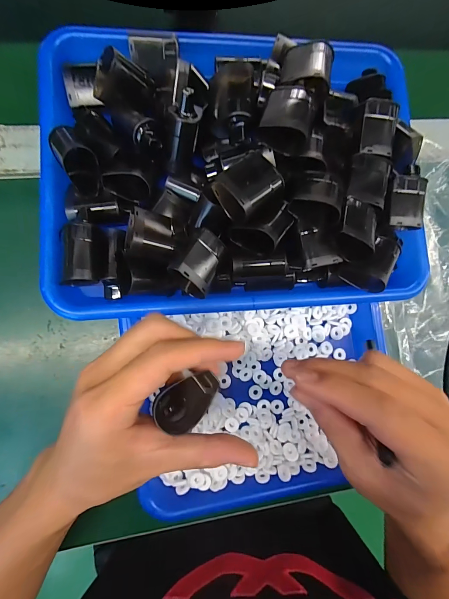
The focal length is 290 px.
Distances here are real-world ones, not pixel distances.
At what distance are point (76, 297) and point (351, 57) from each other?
0.350m

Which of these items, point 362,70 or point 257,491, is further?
point 362,70

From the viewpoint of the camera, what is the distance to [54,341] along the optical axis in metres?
0.272

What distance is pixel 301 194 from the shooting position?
20.9 centimetres

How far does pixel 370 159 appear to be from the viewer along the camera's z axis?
24.0cm

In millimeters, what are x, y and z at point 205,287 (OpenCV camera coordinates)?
(-14, -9, 212)

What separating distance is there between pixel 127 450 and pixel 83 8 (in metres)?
0.802

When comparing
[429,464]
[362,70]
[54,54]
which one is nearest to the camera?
[429,464]

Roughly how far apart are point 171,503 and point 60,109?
0.351 metres

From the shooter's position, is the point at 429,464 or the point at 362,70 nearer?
the point at 429,464

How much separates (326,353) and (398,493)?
0.152 m

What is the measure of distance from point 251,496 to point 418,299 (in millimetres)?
263

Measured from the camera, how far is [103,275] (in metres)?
0.225

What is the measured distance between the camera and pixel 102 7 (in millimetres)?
569

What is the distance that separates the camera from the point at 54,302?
21.8cm

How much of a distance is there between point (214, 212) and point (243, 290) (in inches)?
2.94

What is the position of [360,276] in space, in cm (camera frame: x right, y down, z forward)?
(11.0, -1.8, 23.5)

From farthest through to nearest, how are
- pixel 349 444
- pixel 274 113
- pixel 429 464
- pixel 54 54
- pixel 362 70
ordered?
pixel 362 70 > pixel 54 54 > pixel 274 113 > pixel 349 444 > pixel 429 464

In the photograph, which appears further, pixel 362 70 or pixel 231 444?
pixel 362 70

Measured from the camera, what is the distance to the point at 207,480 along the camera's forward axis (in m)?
0.263

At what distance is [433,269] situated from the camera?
0.315 m

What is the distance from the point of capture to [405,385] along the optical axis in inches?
6.34

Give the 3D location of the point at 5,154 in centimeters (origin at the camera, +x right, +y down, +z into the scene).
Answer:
(-21.0, -13.9, 27.8)
